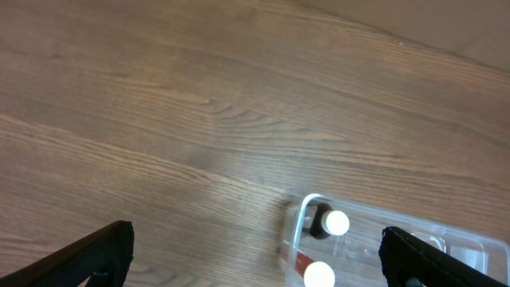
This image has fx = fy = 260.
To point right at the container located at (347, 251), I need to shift 154 mm right and 280 mm down.
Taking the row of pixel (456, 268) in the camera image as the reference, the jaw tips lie above it.
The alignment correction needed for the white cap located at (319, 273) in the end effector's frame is 69 mm right and 174 mm down.
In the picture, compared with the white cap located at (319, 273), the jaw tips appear higher.
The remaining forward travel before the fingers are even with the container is 238 mm.
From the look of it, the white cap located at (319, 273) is 276 mm from the camera.
